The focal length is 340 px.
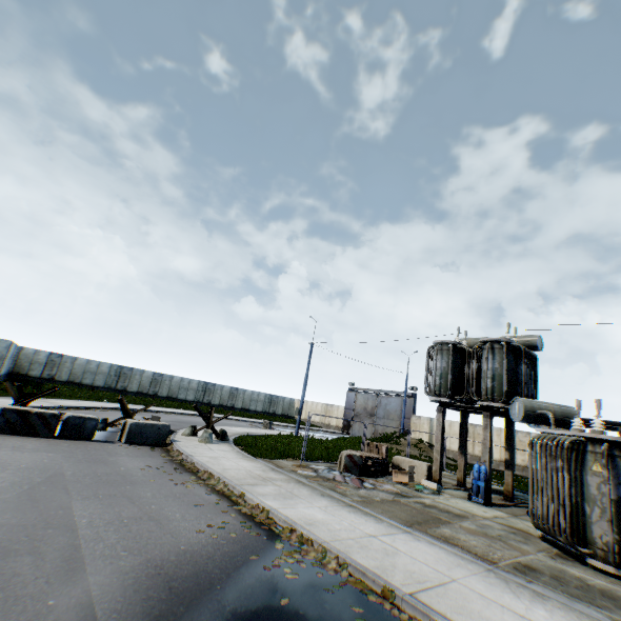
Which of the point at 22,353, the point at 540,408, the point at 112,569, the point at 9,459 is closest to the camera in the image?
the point at 112,569

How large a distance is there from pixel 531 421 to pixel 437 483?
16.9 ft

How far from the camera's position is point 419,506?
10668mm

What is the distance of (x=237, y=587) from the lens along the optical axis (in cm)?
480

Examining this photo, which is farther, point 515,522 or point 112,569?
point 515,522

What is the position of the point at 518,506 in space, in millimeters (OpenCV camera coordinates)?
(8509, 8079, 13643)

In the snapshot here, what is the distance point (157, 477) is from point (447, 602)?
25.9 feet

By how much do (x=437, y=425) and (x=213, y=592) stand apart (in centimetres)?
1326

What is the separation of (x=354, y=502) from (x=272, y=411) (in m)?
45.7

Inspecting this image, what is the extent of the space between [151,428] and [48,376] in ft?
105

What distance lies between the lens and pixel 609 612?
18.3ft

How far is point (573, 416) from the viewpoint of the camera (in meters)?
10.6

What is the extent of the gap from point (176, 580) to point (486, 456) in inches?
505

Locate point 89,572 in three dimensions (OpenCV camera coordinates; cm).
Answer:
(-296, 353, 459)

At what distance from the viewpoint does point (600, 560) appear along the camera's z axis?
7.54 m

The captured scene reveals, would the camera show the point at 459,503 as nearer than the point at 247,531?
No

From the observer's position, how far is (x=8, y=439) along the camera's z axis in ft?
36.1

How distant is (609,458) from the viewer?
7.94 m

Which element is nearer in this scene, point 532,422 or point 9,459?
point 9,459

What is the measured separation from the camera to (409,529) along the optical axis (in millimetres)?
8121

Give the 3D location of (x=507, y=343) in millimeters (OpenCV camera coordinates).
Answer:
(8574, 1497, 14472)

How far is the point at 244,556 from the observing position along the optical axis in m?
5.78

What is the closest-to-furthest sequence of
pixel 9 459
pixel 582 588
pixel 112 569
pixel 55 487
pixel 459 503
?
1. pixel 112 569
2. pixel 582 588
3. pixel 55 487
4. pixel 9 459
5. pixel 459 503
